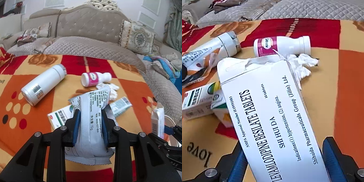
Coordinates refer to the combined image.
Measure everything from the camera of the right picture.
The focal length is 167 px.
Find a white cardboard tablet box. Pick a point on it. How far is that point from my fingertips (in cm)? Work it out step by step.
Where the fingertips would meet: pixel (284, 144), depth ≈ 12.9 cm
White cardboard tablet box: pixel (274, 131), depth ≈ 9.7 cm
Forward = object depth − fingertip depth = 9.7 − 12.9 = -3.2 cm
Right of the fingertips ≈ -0.7 cm
Down from the fingertips ≈ -1.7 cm
Straight-line distance = √(forward² + right² + down²) = √((-3.2)² + (-0.7)² + (-1.7)²) = 3.7 cm
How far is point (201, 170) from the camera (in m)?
0.191
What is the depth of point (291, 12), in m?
0.975
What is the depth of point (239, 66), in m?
0.102
